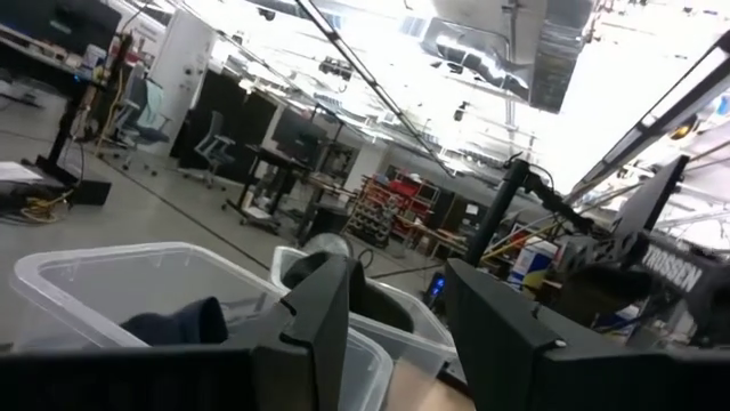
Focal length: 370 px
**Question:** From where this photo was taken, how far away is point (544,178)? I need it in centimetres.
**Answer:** It's 120.0cm away.

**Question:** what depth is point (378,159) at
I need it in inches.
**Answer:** 211.4in or so.

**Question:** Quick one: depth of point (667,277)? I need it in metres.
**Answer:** Roughly 0.331m from the viewpoint.

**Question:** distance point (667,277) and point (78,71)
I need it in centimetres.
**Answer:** Estimated: 359.9cm.

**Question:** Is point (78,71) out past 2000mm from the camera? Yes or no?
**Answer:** yes

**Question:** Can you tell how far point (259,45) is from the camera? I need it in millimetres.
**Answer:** Looks like 5499mm.

